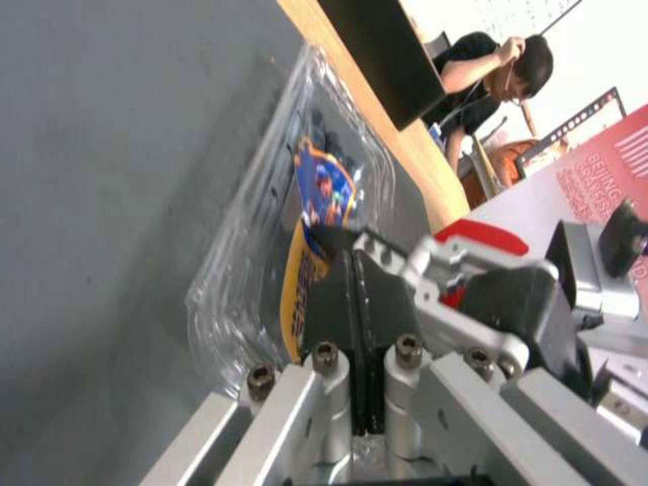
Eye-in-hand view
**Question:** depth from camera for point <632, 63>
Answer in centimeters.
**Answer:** 233.8 cm

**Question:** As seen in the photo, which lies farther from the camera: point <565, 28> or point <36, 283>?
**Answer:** point <565, 28>

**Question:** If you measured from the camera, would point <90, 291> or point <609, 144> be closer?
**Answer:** point <90, 291>

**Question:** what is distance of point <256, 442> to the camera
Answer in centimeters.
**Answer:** 7.2 cm

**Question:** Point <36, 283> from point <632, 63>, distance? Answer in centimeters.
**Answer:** 336.8 cm

